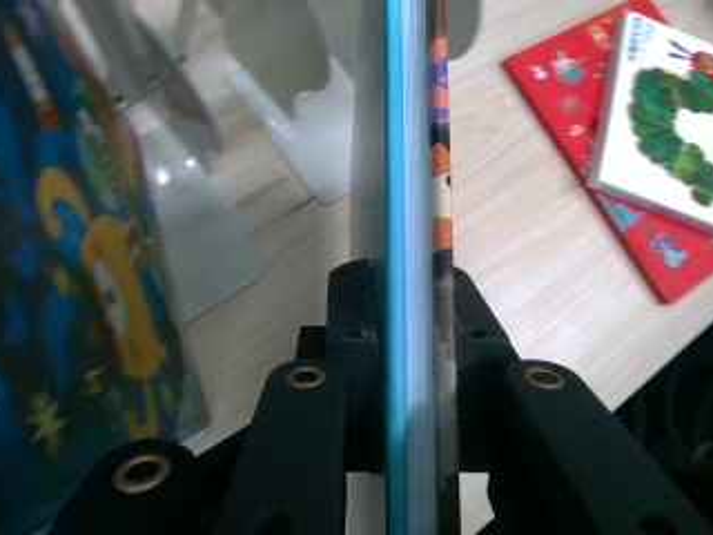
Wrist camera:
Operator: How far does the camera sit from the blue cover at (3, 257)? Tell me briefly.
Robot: About 138 mm from the camera.
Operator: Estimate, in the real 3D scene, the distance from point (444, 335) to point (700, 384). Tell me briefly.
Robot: 531 mm or so.
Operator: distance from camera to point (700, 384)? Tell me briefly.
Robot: It's 480 mm away.
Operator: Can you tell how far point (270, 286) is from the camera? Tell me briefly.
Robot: Point (270, 286) sits about 348 mm away.
